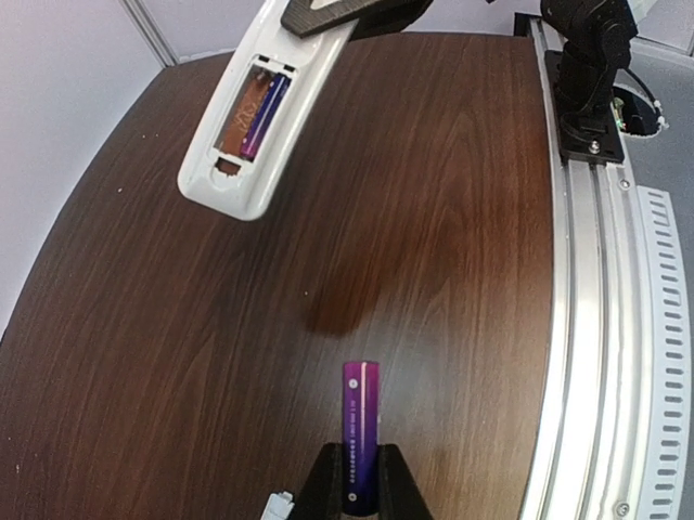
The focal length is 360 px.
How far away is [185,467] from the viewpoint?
0.827ft

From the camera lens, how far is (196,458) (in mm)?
254

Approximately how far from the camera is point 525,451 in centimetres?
20.8

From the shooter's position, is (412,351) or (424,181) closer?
(412,351)

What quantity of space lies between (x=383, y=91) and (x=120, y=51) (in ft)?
1.864

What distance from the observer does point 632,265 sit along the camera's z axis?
243mm

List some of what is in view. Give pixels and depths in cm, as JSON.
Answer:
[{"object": "remote control", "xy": [255, 120], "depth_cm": 15.7}, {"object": "aluminium rail", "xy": [591, 326], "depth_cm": 23.3}]

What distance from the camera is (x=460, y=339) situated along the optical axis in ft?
0.837

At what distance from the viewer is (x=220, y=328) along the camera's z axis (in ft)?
0.995

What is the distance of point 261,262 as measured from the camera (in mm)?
324

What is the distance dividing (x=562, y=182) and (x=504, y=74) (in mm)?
178

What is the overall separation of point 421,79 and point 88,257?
48.6 cm

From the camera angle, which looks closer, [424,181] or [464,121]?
[424,181]

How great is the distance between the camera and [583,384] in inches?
8.54

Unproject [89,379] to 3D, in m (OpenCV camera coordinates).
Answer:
(-0.289, 0.118, 0.313)

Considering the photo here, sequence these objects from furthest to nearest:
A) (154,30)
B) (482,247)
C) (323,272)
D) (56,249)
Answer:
(154,30) → (56,249) → (323,272) → (482,247)

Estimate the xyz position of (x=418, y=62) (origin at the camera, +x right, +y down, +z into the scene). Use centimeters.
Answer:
(8.1, -27.1, 41.7)

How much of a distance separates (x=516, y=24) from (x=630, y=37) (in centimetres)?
29.6
